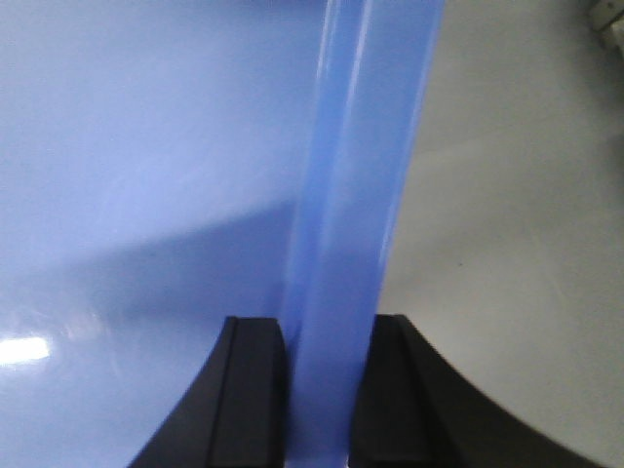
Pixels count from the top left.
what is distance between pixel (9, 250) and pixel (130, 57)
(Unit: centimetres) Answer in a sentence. In the real scene, pixel (9, 250) and pixel (130, 57) are separated by 7 cm, point to point.
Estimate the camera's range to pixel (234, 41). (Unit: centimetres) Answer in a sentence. Pixel (234, 41) sits 16 cm from the camera.
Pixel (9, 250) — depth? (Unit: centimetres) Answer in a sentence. The range from the camera to pixel (9, 250) is 16 cm.
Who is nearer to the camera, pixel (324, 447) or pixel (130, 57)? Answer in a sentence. Pixel (324, 447) and pixel (130, 57) differ in depth, and the closer of them is pixel (324, 447).
